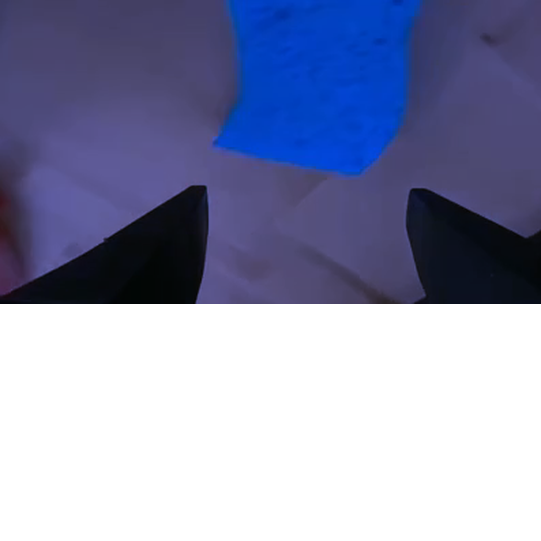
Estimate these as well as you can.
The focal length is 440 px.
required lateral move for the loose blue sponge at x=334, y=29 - Right
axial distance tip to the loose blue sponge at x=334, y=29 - 63 millimetres
